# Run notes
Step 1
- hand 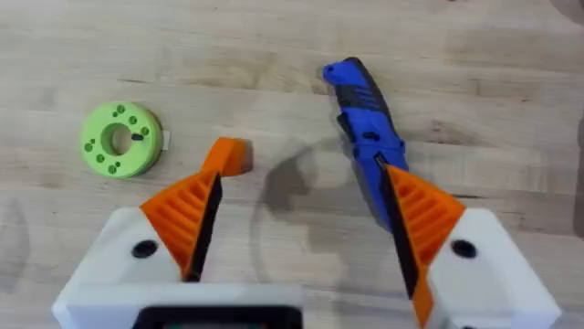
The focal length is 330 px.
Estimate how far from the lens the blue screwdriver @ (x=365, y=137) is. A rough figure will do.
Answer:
Roughly 352 millimeters.
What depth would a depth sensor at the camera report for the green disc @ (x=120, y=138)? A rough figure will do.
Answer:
Roughly 398 millimeters.
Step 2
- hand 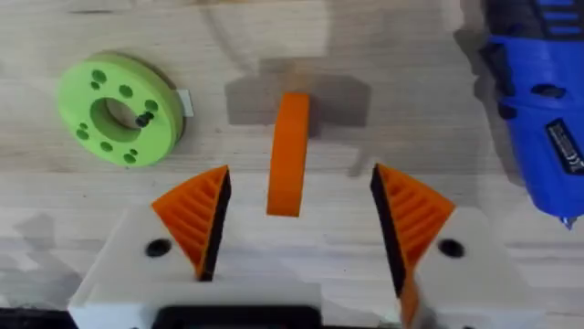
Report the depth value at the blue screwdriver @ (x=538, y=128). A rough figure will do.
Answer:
Roughly 202 millimeters.
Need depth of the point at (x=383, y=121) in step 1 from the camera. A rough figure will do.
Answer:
Roughly 350 millimeters.
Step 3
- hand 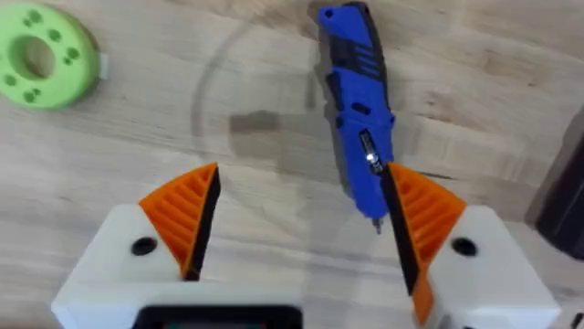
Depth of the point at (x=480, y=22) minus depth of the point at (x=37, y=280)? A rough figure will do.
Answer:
Roughly -55 millimeters.
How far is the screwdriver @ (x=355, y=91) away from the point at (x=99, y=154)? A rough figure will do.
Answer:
Roughly 257 millimeters.
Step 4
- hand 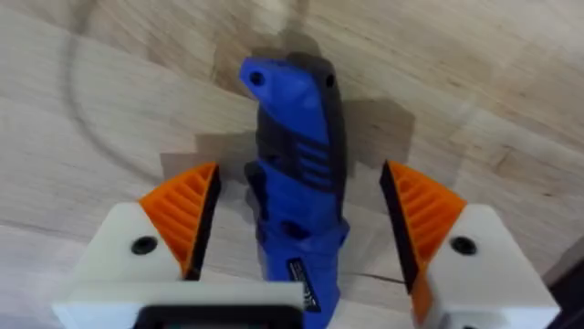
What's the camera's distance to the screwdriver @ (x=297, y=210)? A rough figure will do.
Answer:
Roughly 177 millimeters.
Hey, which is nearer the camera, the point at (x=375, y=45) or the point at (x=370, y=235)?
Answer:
The point at (x=375, y=45).
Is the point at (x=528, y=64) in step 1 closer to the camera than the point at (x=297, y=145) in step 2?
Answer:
No.
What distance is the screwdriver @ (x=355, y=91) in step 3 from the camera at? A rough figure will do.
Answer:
Roughly 293 millimeters.
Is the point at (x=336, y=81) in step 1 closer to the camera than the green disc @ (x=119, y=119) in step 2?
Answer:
No.
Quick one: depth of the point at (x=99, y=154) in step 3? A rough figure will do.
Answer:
Roughly 332 millimeters.
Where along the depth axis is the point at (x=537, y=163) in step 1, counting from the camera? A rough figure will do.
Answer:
Roughly 378 millimeters.
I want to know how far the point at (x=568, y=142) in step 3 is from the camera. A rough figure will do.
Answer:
Roughly 363 millimeters.
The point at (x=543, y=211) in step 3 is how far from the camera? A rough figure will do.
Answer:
Roughly 386 millimeters.
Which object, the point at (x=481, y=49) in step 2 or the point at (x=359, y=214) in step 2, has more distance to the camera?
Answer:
The point at (x=359, y=214) in step 2.
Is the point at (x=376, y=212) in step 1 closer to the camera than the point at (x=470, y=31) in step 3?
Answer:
No.
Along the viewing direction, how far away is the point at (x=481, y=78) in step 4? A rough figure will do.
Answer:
Roughly 191 millimeters.
